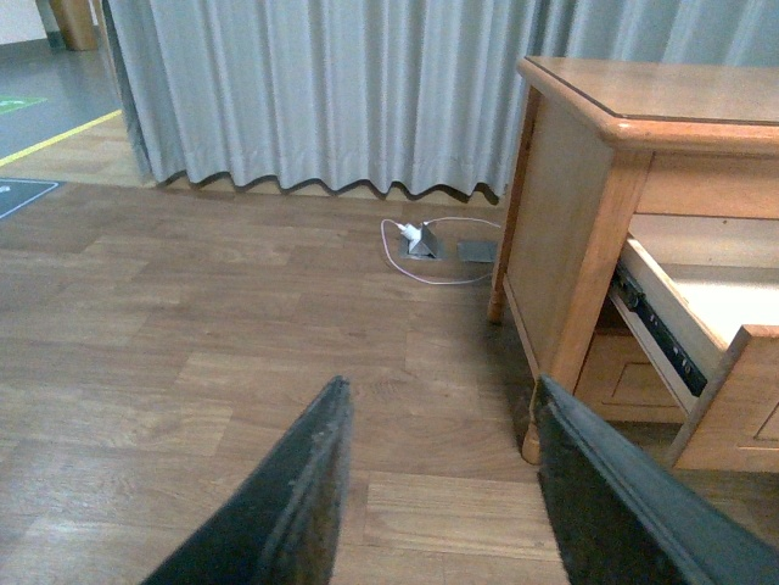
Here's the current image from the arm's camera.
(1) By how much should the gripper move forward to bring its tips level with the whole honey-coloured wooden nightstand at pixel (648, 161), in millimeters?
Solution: 379 millimeters.
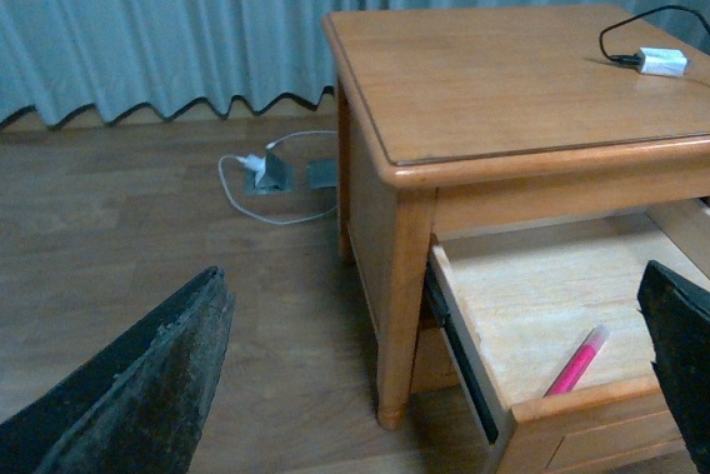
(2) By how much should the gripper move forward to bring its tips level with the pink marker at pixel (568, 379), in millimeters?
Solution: 239 millimeters.
